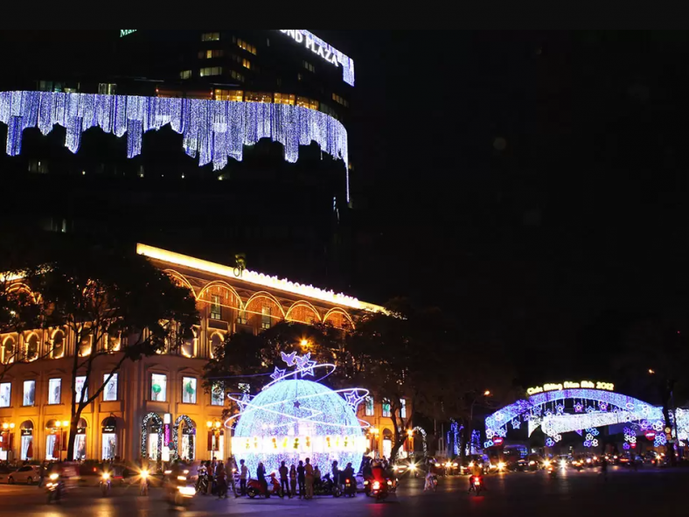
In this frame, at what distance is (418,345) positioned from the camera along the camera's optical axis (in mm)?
56168

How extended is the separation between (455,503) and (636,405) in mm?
53800

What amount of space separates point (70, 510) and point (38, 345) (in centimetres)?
3952

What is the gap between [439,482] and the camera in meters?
47.8

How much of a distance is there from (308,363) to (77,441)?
31296 millimetres

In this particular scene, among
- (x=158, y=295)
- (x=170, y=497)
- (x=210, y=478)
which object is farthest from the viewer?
(x=158, y=295)

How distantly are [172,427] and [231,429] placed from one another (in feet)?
19.0

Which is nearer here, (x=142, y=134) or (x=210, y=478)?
(x=210, y=478)

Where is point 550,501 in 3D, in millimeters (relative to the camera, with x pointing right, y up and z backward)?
(6596, -7798, -27290)

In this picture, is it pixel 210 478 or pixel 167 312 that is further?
pixel 167 312

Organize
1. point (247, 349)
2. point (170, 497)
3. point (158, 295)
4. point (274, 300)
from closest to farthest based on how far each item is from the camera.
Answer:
point (170, 497) → point (158, 295) → point (247, 349) → point (274, 300)

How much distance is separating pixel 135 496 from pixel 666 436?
158 ft

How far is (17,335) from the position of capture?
2395 inches

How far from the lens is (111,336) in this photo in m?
44.4

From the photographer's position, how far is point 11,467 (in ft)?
159

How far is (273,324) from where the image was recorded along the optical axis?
69.4 metres

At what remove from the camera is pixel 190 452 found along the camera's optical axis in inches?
2396

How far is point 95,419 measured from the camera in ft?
189

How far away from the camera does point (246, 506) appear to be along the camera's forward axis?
1057 inches

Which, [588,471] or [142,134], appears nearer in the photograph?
[588,471]

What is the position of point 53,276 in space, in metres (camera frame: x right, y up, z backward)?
(-14.45, -0.91, -41.35)

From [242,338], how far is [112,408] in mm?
10506

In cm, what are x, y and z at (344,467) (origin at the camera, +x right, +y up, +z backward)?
(1, -842, -3396)
